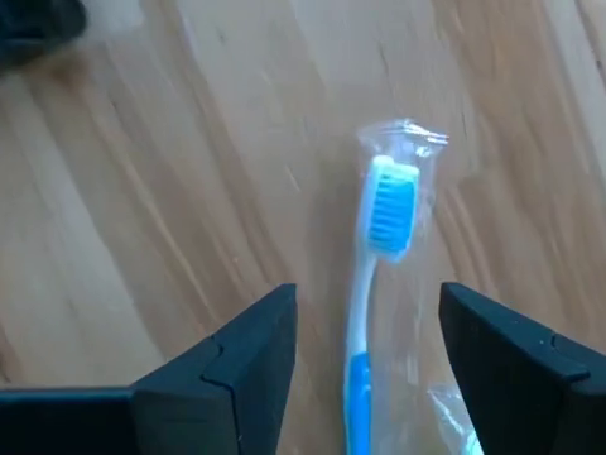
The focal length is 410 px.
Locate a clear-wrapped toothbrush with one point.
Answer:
(385,216)

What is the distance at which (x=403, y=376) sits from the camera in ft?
0.46

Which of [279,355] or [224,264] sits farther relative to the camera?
[224,264]

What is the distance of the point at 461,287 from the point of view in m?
0.10

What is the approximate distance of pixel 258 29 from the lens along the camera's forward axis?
0.432ft

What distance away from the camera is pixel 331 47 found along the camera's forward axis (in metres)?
0.13

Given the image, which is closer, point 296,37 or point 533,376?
point 533,376

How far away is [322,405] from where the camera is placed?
0.14 metres

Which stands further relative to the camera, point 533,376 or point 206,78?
point 206,78

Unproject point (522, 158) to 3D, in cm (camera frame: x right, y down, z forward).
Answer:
(7.4, -2.3, 13.2)

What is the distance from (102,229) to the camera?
140mm

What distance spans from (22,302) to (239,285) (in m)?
0.07

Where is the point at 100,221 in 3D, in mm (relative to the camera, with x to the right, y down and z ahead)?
(-66, -2, 140)

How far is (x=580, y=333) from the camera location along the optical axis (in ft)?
0.45

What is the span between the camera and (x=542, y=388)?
60 mm

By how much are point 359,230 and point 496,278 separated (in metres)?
0.05

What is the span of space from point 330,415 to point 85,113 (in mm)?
131

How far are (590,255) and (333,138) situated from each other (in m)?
0.10
